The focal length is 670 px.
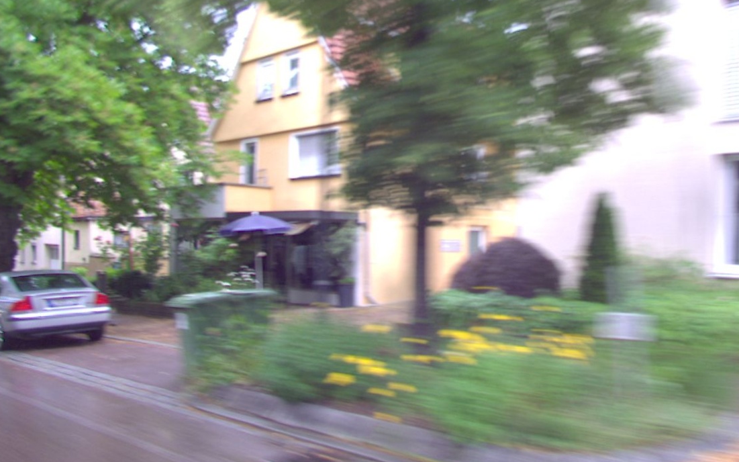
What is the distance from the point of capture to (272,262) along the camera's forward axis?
21886 millimetres

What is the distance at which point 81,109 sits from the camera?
43.7 ft

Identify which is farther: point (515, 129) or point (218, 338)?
point (218, 338)

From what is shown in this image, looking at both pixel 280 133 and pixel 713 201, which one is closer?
pixel 713 201

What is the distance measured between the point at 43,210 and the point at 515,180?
2147cm

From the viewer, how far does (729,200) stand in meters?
11.4

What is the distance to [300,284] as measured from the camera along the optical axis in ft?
69.7

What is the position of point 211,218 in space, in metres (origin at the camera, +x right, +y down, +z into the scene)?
(-4.72, -0.35, 21.31)

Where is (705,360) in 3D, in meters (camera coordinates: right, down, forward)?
(2.74, 1.02, 5.13)

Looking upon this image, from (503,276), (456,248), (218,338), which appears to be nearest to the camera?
(218,338)

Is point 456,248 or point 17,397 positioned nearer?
point 17,397

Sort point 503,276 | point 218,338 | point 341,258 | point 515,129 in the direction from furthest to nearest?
point 341,258, point 503,276, point 218,338, point 515,129

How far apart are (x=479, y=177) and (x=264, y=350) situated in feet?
11.1

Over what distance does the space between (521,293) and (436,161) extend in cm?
548

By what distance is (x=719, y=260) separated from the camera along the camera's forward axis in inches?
450

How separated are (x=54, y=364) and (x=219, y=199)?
10.4m

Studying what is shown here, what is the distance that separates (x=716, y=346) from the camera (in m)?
4.92

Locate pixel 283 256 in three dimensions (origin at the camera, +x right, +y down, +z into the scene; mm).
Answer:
(-2844, 870, 23398)

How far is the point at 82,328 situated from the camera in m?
13.2

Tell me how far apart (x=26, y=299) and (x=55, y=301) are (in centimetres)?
48

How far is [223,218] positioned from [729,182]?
1430 cm

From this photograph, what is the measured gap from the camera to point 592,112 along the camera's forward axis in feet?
28.4

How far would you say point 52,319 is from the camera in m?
12.9
